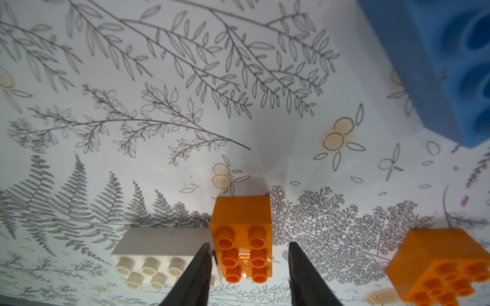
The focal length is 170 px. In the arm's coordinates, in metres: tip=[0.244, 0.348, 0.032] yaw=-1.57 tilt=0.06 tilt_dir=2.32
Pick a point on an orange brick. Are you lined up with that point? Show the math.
Orange brick: pixel (242, 238)
Where the gripper would land: (248, 251)
Offset right in the image ≈ -0.003 m
Offset up in the image ≈ 0.012 m
Image right, in the arm's axes = (cos(yaw), sin(yaw)) = (cos(-1.57), sin(-1.57)) = (0.001, -1.000)
Image up, in the arm's axes = (-sin(yaw), cos(yaw)) = (1.000, 0.001)
Move = offset right × image right + offset up × image up = -0.003 × (0.001, -1.000) + 0.012 × (1.000, 0.001) = (0.012, 0.003) m
New position = tip + move = (0.244, 0.348) + (0.012, 0.003) = (0.256, 0.351) m
Distance to move = √(0.012² + 0.003²) = 0.012 m
Lined up (within 0.02 m)? 0.012 < 0.02, so yes
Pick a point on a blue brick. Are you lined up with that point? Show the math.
Blue brick: pixel (437, 66)
Where the gripper would land: (248, 251)
Offset right in the image ≈ 0.056 m
Offset up in the image ≈ 0.087 m
Image right, in the arm's axes = (cos(yaw), sin(yaw)) = (cos(-1.57), sin(-1.57)) = (0.001, -1.000)
Image up, in the arm's axes = (-sin(yaw), cos(yaw)) = (1.000, 0.001)
Move = offset right × image right + offset up × image up = 0.056 × (0.001, -1.000) + 0.087 × (1.000, 0.001) = (0.087, -0.056) m
New position = tip + move = (0.244, 0.348) + (0.087, -0.056) = (0.331, 0.292) m
Distance to move = √(0.087² + (-0.056)²) = 0.103 m
Lined up (within 0.02 m)? 0.103 ≥ 0.02, so no
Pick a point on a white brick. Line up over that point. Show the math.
White brick: pixel (161, 251)
Where the gripper would land: (248, 251)
Offset right in the image ≈ -0.052 m
Offset up in the image ≈ -0.007 m
Image right, in the arm's axes = (cos(yaw), sin(yaw)) = (cos(-1.57), sin(-1.57)) = (0.001, -1.000)
Image up, in the arm's axes = (-sin(yaw), cos(yaw)) = (1.000, 0.001)
Move = offset right × image right + offset up × image up = -0.052 × (0.001, -1.000) + (-0.007) × (1.000, 0.001) = (-0.007, 0.052) m
New position = tip + move = (0.244, 0.348) + (-0.007, 0.052) = (0.237, 0.400) m
Distance to move = √((-0.007)² + 0.052²) = 0.052 m
Lined up before the move (within 0.02 m)? 0.052 ≥ 0.02, so no
